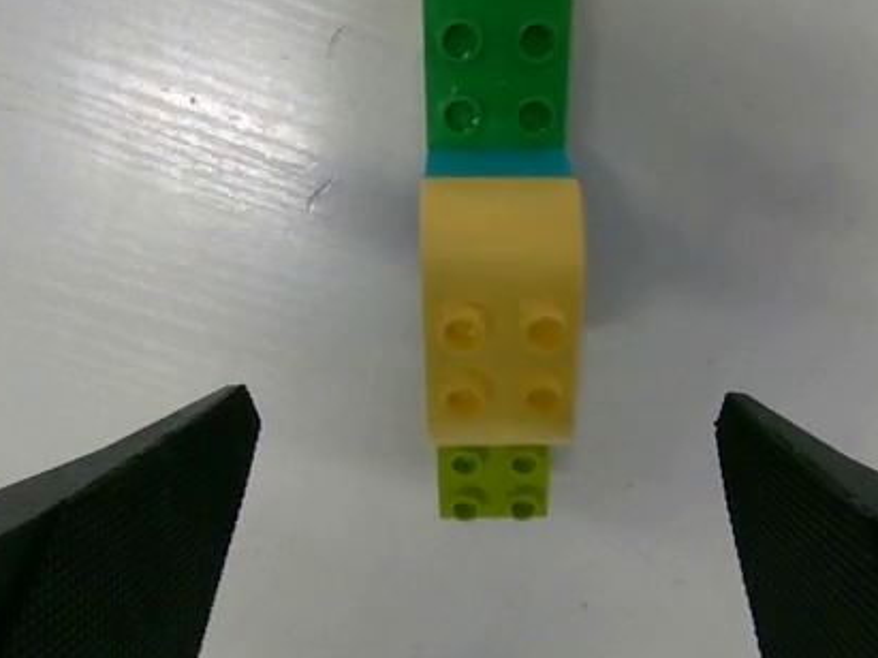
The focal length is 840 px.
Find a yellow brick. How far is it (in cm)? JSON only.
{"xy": [503, 240], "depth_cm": 16.2}
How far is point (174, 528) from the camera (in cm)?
11.7
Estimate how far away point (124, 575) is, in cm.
10.2
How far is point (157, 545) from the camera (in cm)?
11.2
